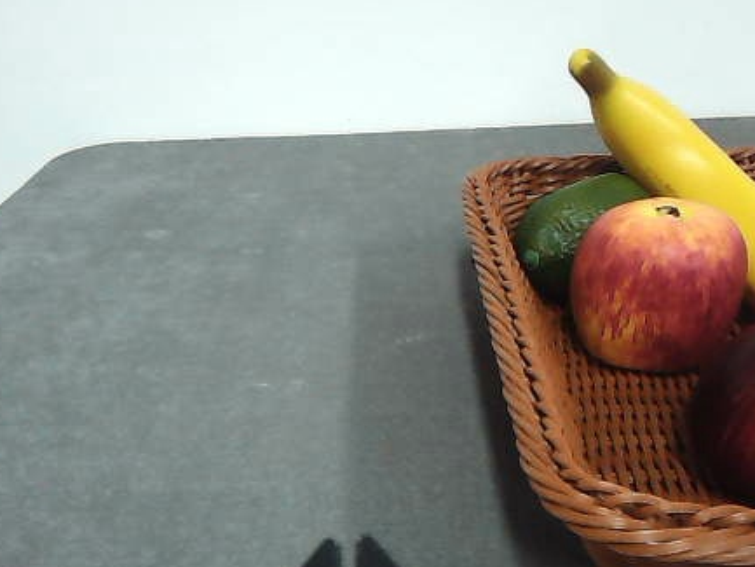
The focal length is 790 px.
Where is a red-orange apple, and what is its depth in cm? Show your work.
Position in the image: (654, 283)
Edge pixels: (650, 370), (666, 198)
Span in the image = √((666 − 650)² + (370 − 198)²) = 173 px
Real span ≈ 7.2 cm
Depth = focal length × real span / span in the image = 790 × 7.2 / 173 = 32.9 cm
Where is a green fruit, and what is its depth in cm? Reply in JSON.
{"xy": [565, 227], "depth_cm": 37.6}
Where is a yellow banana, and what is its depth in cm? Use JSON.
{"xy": [722, 185], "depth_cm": 37.0}
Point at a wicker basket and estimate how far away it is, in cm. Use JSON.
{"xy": [651, 534], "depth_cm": 20.5}
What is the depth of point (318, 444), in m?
0.333
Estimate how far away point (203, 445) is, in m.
0.336
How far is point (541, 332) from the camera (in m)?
0.355
